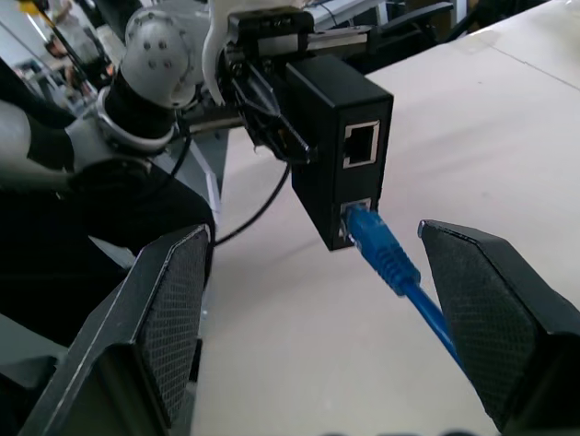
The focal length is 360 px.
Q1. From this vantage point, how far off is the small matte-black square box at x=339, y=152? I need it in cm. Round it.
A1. 13

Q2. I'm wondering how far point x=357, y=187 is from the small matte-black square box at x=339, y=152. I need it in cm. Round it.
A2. 2

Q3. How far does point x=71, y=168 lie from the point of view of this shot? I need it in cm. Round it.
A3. 29

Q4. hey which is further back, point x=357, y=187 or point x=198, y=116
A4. point x=198, y=116

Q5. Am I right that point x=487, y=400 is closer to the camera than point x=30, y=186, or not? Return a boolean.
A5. true

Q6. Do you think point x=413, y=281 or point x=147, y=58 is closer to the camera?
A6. point x=413, y=281

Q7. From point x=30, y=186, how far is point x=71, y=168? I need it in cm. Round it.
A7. 3

